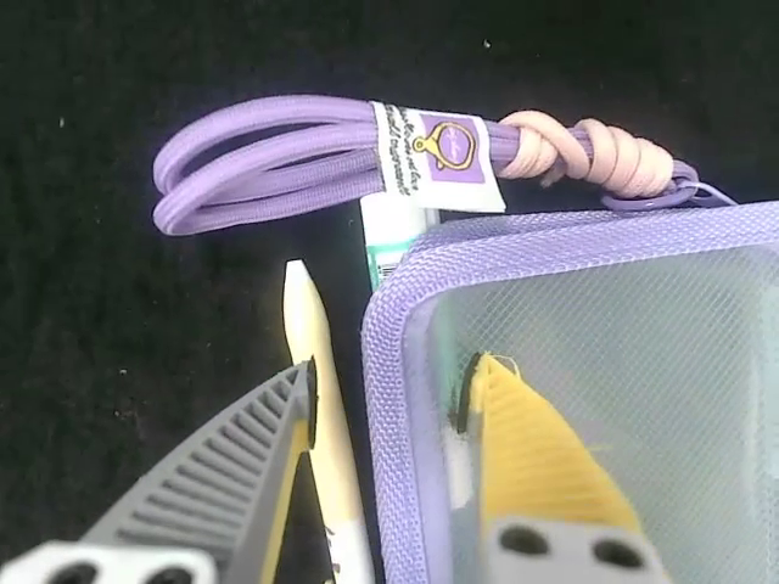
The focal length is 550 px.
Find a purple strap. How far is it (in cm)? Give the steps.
Location: (312, 167)
Endpoints: (155, 178), (376, 140)
Size in the image = √((376 - 155)² + (178 - 140)²) = 224 px
True size ≈ 5.3 cm
Depth = focal length · true size / size in the image = 550 · 5.3 / 224 = 13.0 cm
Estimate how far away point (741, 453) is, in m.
0.159
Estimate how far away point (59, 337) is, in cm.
14.2
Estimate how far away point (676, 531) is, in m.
0.158
